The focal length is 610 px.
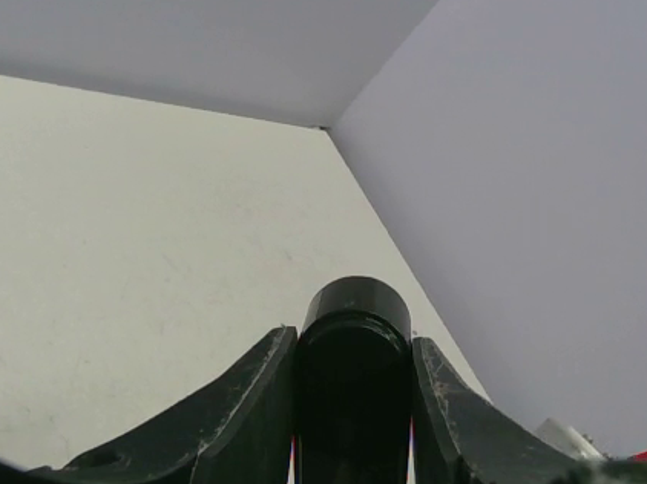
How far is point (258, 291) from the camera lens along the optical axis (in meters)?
0.688

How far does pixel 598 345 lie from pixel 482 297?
179 mm

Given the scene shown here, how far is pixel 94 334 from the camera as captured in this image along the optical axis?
1.749 feet

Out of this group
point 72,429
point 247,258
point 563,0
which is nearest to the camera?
point 72,429

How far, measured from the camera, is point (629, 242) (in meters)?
0.737

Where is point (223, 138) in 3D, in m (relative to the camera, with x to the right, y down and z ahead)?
(-0.134, -0.138, 0.837)

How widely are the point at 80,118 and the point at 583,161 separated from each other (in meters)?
0.616

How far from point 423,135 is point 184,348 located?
53.3 cm

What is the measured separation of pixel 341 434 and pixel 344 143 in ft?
3.050

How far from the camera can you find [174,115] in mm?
802

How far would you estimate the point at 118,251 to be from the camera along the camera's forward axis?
60.6cm

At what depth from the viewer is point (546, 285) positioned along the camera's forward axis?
81.0 cm

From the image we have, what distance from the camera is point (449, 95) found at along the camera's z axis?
908 millimetres

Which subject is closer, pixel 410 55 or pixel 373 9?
pixel 373 9

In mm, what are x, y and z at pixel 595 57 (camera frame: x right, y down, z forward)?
(352, -239, 764)

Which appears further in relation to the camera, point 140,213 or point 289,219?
point 289,219

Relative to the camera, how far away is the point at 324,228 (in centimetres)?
84.7

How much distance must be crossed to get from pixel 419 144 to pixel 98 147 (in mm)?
476

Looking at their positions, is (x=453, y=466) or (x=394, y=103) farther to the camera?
(x=394, y=103)

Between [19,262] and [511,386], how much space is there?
0.646m

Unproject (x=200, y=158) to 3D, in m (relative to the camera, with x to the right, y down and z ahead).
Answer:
(-0.153, -0.104, 0.779)

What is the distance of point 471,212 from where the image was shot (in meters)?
0.886

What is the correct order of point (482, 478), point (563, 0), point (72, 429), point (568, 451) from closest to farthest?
1. point (482, 478)
2. point (568, 451)
3. point (72, 429)
4. point (563, 0)
